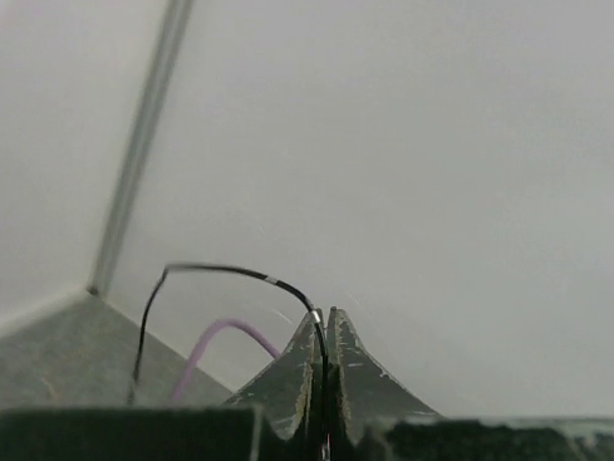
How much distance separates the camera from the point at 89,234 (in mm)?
916

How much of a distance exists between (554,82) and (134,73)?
62.0cm

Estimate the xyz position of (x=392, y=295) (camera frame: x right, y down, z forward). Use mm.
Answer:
(137, 105, 778)

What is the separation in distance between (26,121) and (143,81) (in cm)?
21.4

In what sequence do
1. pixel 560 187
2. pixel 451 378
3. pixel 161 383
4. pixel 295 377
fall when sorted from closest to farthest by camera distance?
1. pixel 295 377
2. pixel 560 187
3. pixel 451 378
4. pixel 161 383

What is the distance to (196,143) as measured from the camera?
850mm

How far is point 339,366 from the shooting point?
99 millimetres

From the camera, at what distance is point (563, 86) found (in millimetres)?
623

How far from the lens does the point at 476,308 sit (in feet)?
2.394

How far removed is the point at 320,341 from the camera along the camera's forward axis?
0.116m

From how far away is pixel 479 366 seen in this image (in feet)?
2.458

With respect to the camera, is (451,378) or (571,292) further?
(451,378)

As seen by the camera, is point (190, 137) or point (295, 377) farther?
point (190, 137)

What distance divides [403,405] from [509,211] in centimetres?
66.4

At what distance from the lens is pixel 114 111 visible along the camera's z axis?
0.812 meters

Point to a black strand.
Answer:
[216, 268]

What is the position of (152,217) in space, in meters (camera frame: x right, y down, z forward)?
(-0.283, -0.022, 0.923)

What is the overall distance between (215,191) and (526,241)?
50.7 cm
